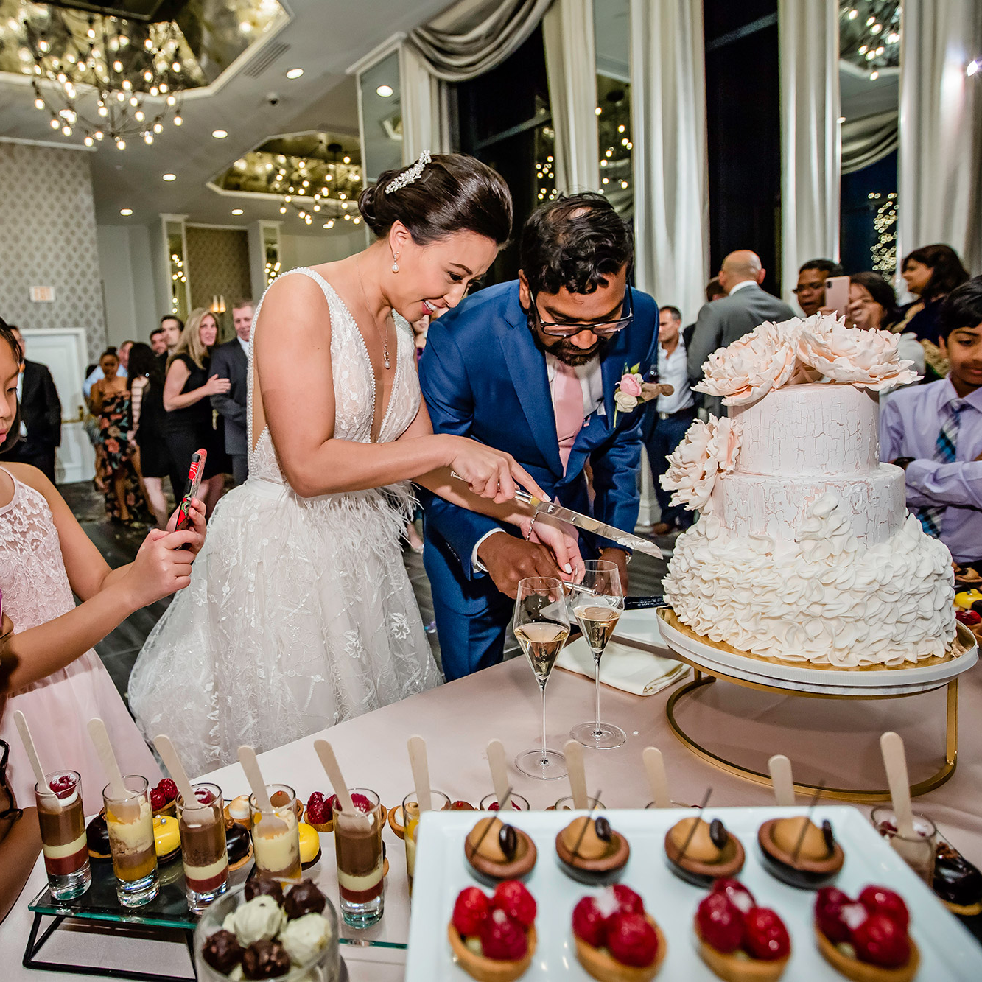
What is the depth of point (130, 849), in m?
0.928
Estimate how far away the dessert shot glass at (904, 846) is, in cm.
83.0
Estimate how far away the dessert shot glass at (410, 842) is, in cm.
96.6
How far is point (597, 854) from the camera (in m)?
0.796
